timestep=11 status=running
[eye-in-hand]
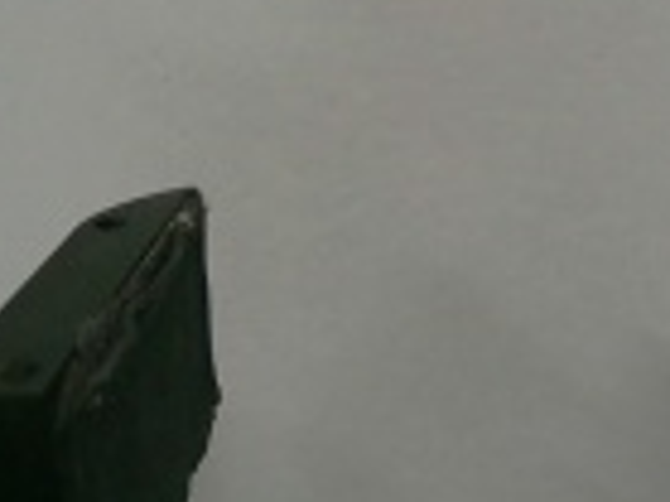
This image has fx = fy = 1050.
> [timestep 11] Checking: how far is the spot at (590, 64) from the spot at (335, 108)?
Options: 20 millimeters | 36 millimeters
36 millimeters
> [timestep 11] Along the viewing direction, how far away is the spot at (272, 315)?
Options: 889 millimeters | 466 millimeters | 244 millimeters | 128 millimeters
128 millimeters
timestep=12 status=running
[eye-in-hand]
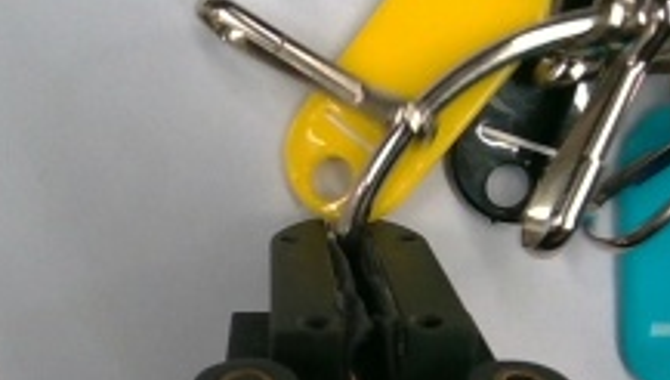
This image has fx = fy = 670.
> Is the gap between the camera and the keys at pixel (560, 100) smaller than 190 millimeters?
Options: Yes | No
Yes
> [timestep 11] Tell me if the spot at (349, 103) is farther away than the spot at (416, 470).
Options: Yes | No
Yes
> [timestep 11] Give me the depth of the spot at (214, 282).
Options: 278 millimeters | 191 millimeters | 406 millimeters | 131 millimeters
131 millimeters
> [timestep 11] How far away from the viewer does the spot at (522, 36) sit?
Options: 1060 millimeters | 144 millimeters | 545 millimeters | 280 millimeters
144 millimeters
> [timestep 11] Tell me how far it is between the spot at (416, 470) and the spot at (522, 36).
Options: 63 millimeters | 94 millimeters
63 millimeters
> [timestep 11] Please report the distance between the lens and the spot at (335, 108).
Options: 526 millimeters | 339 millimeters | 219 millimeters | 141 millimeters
141 millimeters
